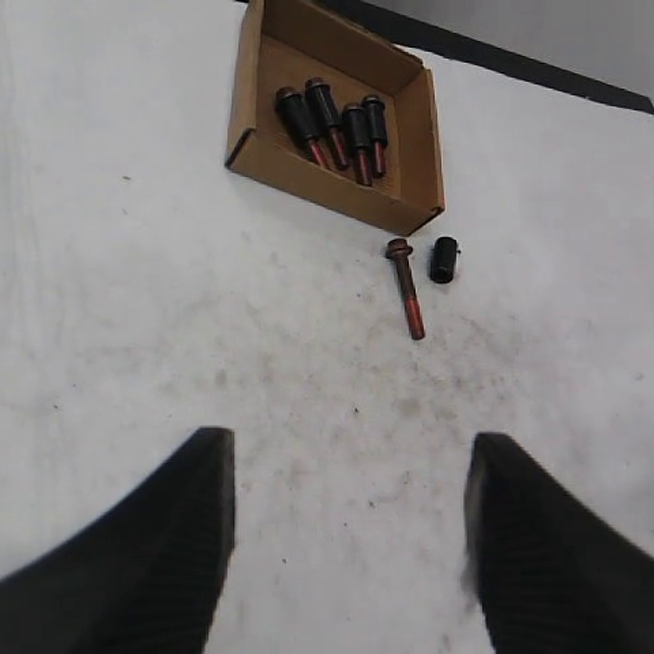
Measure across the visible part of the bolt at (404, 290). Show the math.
True span ≈ 7.2 cm
Edges: (396, 238), (412, 338)
Apparent span = √((412 − 396)² + (338 − 238)²) = 101 px
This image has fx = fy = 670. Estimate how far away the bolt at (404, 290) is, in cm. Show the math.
Distance = focal length × true span / apparent span = 670 × 7.2 / 101 = 47.8 cm
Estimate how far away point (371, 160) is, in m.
0.513
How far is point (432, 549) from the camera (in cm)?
38.9
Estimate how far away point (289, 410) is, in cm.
38.2
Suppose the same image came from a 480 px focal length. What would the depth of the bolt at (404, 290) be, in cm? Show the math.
Distance = focal length × true span / apparent span = 480 × 7.2 / 101 = 34.2 cm
